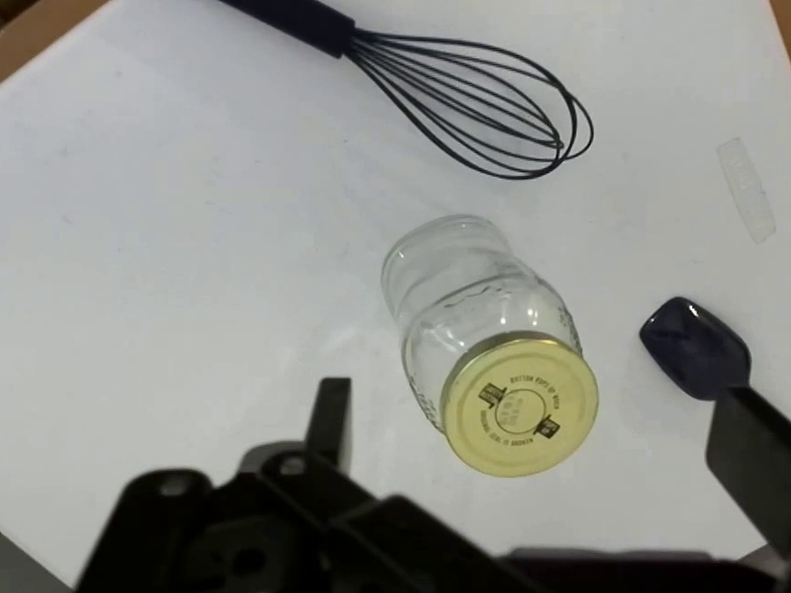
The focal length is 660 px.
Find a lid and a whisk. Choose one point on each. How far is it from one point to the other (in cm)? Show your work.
Lid: pixel (520, 392), depth ≈ 27.4 cm
Whisk: pixel (444, 78), depth ≈ 38.5 cm
Difference across the image ≈ 17.4 cm
Depth difference = 38.5 − 27.4 = 11.1 cm
Distance = √(difference across the image² + depth difference²) = √(17.4² + 11.1²) = 20.6 cm
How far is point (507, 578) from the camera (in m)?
0.082
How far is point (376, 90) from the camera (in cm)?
38.6
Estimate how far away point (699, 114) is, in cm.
41.1
